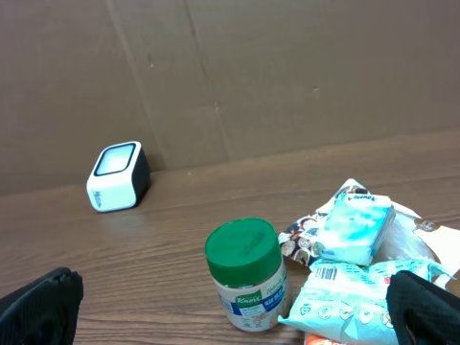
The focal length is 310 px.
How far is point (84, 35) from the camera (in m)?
0.588
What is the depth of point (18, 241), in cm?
55.1
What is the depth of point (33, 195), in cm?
75.1
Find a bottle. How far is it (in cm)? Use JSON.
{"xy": [241, 245], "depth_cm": 26.5}
